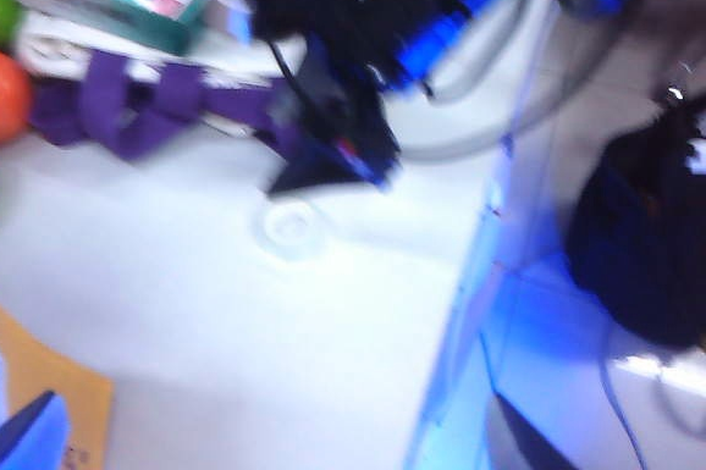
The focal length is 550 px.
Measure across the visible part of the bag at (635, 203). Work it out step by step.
Real span: about 31.4 cm
Endpoints: (635, 132), (635, 332)
Span in pixels = 332 - 132 = 200 px
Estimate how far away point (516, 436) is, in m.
0.08
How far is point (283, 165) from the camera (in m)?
0.33
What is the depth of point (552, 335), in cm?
88.1
